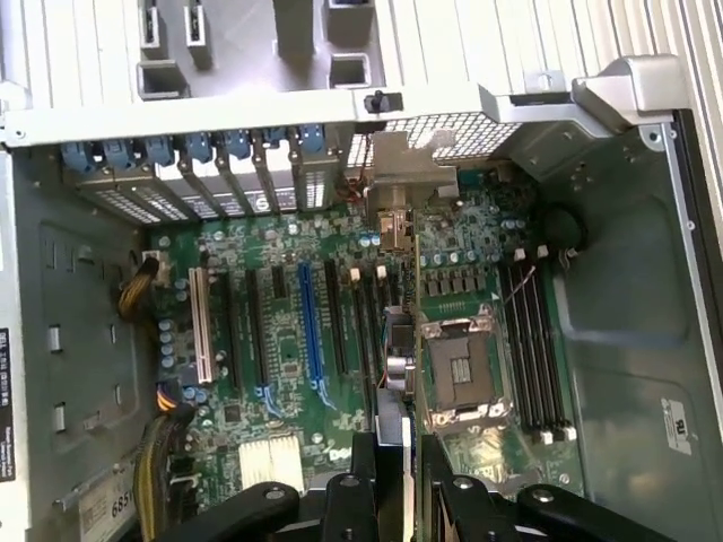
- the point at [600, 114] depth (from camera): 10 inches
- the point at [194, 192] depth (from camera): 11 inches
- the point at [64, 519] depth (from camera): 8 inches
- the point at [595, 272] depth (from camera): 13 inches
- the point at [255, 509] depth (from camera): 3 inches
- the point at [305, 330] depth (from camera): 14 inches
